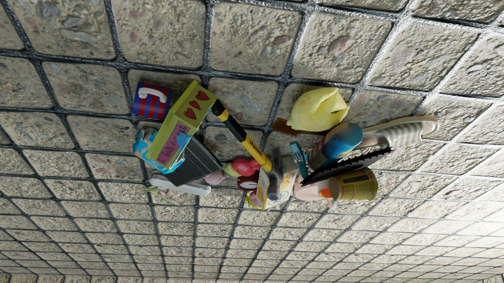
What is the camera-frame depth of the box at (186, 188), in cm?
124.6
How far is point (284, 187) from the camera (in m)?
1.149
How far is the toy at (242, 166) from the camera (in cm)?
114.5
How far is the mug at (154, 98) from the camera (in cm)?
81.7
